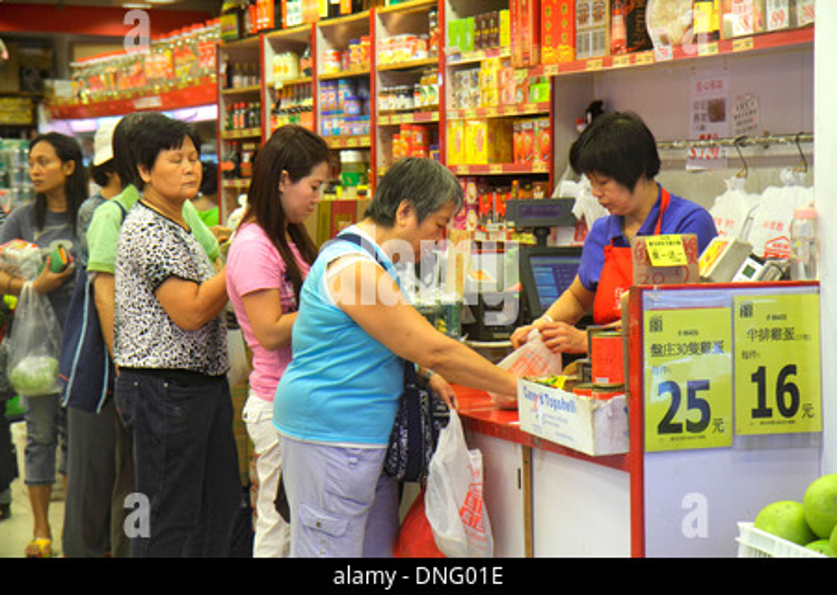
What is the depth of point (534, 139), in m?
5.31
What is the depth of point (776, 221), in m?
3.97
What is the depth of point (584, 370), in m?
2.52
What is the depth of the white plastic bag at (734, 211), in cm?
419.1
